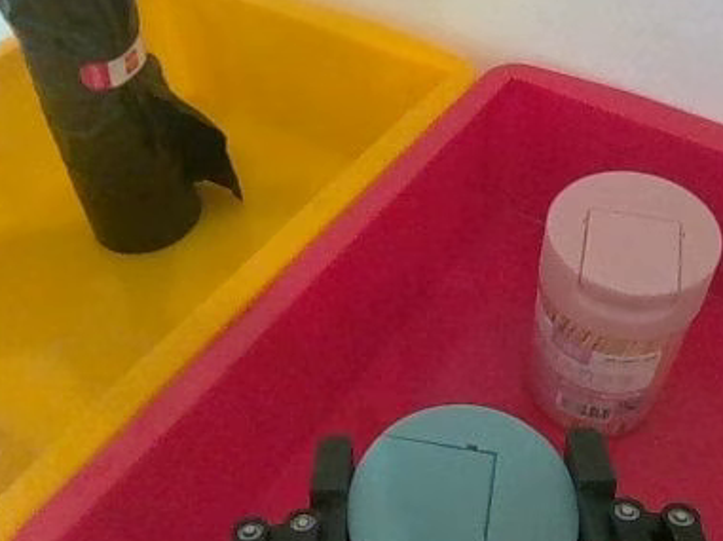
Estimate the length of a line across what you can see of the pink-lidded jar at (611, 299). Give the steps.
True span ≈ 4.5 cm
Edge pixels: (538, 285), (696, 316)
Span in the image = √((696 - 538)² + (316 - 285)²) = 161 px
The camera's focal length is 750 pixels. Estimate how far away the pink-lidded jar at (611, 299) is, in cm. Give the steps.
Depth = focal length · true span / span in the image = 750 · 4.5 / 161 = 21.0 cm
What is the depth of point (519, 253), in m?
0.31
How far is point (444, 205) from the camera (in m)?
0.28
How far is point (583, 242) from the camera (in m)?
0.21
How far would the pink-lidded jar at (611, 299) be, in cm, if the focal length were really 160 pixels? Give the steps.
Depth = focal length · true span / span in the image = 160 · 4.5 / 161 = 4.5 cm
